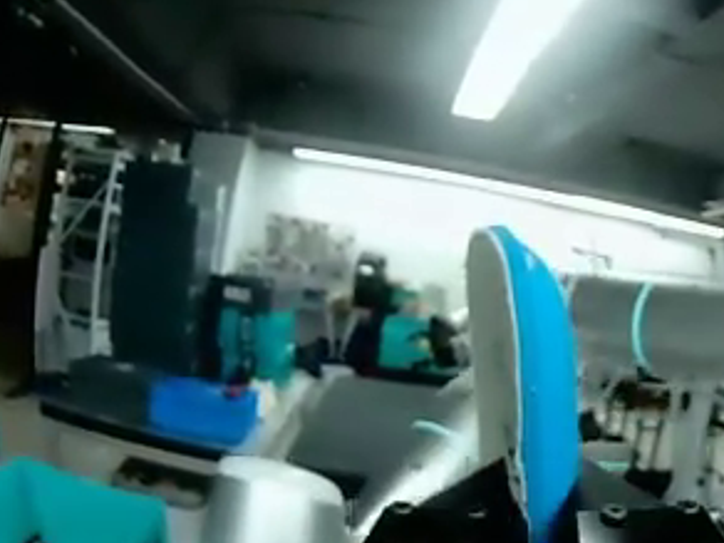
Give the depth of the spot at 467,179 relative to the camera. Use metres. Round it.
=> 4.97
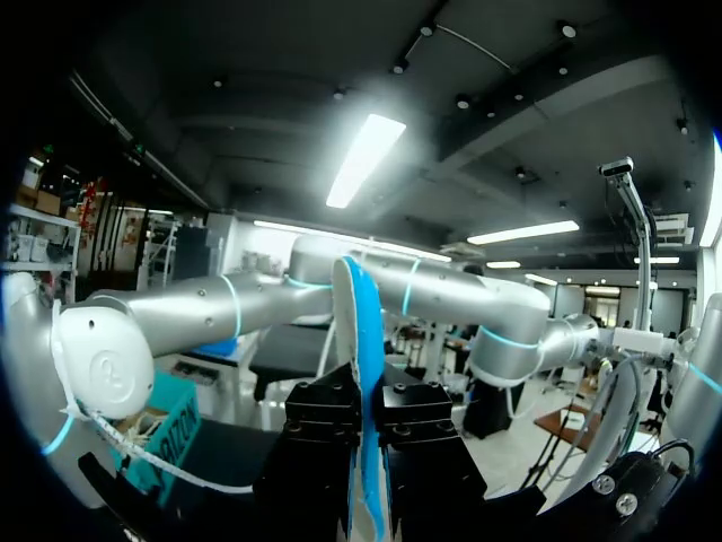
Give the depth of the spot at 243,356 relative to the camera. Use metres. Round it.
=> 1.26
